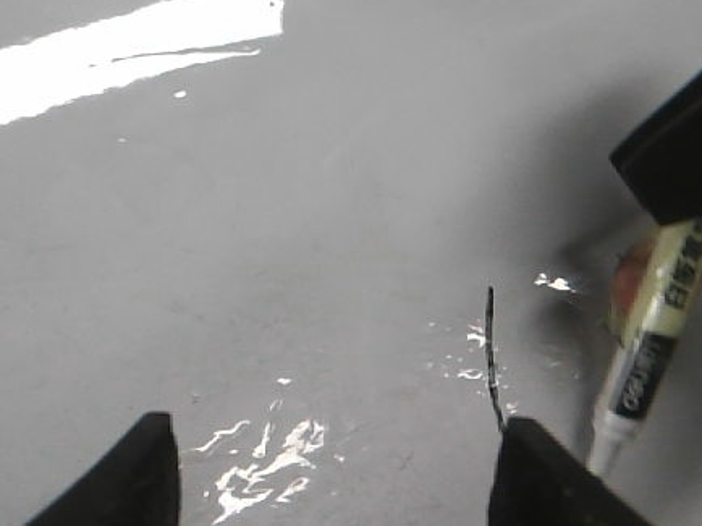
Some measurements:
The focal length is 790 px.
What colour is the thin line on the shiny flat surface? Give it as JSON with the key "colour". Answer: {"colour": "black"}
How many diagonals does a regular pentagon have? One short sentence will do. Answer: A regular pentagon has five diagonals.
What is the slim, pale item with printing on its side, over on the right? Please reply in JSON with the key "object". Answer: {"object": "marker"}
How far away does the marker seen at (652,342) sit from the point where this was shot? Tell me briefly. Answer: Depth: 0.223 metres.
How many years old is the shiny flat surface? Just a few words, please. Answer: Can't tell from the photo.
How much distance separates the camera from the point at (109,225)? Answer in a sentence. Answer: I'd say 0.200 metres.
Say which is nearer to the lens: the point at (384,120) or the point at (693,322). Tell me briefly. Answer: Looks like the point at (384,120).
